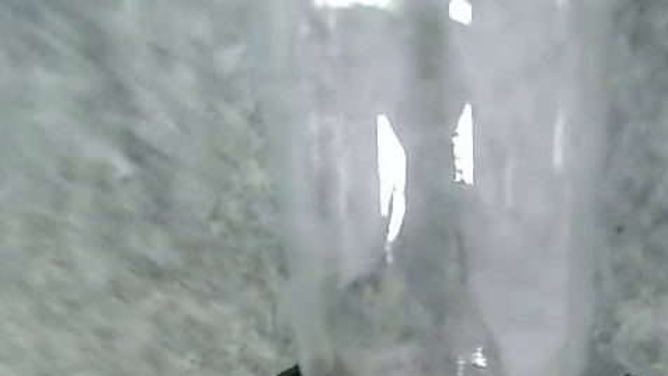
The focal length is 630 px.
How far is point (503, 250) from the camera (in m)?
0.108
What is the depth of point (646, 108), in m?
0.106
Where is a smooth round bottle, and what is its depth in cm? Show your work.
Location: (438, 225)
Opposite edges: (291, 280), (597, 280)
Apparent size = 597 - 291 = 306 px
Physical size ≈ 5.6 cm
Distance from the camera = focal length · physical size / apparent size = 630 · 5.6 / 306 = 11.5 cm
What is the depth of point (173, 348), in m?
0.123
